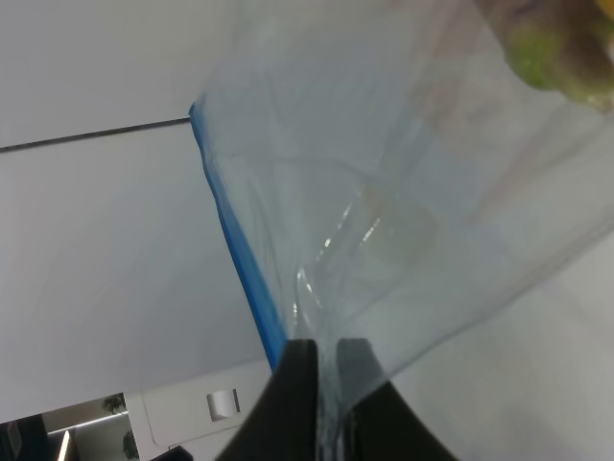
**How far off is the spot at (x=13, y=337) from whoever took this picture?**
72.9 cm

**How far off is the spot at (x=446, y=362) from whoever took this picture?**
40.0 cm

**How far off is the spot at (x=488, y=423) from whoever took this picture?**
36.5 cm

